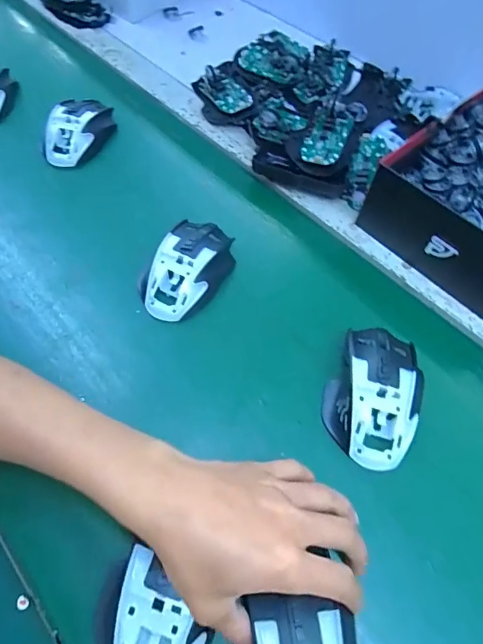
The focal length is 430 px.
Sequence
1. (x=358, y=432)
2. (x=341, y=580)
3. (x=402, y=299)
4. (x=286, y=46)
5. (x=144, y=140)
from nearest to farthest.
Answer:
(x=341, y=580) < (x=358, y=432) < (x=402, y=299) < (x=144, y=140) < (x=286, y=46)

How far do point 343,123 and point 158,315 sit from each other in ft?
1.05

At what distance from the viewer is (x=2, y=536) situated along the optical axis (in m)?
0.33

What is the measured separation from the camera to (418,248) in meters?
0.43

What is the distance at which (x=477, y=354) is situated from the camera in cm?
41.2

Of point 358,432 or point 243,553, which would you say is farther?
point 358,432

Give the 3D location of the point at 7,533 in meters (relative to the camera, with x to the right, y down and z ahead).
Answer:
(-0.175, 0.154, 0.330)

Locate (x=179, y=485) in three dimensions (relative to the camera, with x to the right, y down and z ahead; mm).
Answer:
(-37, 94, 262)

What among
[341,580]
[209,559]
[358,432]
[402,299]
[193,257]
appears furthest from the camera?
[402,299]

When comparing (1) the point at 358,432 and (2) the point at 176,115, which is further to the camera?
(2) the point at 176,115

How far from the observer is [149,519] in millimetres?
253

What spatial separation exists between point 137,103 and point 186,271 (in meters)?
0.30

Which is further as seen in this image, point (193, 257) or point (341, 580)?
point (193, 257)

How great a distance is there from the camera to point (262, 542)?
25.7 centimetres

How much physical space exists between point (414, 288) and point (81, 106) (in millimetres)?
450

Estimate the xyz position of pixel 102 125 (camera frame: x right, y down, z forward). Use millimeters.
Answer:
(-175, -248, 502)

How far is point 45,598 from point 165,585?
9.6 cm

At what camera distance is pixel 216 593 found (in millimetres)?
254

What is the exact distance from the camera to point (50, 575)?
1.052 ft

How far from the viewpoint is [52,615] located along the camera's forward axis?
0.31 m

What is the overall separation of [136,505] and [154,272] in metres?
0.21

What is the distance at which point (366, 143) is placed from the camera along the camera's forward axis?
499 mm

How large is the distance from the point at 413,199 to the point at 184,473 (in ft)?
1.04
